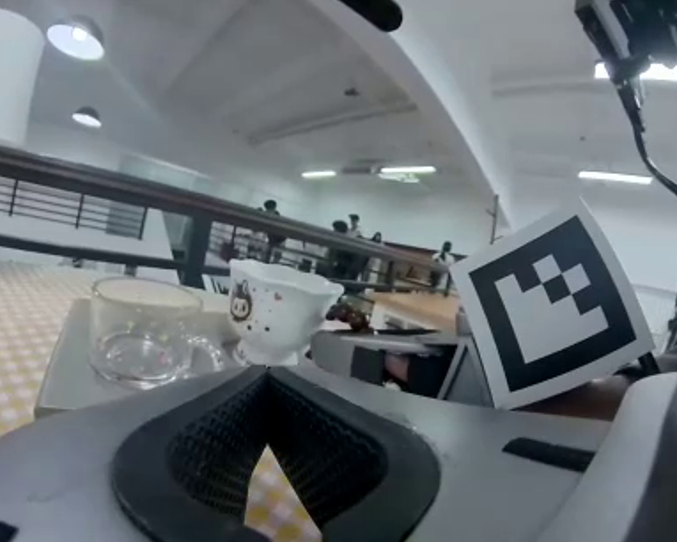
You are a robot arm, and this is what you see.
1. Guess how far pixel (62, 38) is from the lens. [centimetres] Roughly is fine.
Roughly 81 centimetres.
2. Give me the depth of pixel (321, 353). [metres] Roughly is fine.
0.19 metres.
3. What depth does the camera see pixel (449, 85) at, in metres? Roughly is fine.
That's 1.85 metres.
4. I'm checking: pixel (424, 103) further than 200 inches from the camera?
no
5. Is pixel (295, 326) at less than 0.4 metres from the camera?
yes
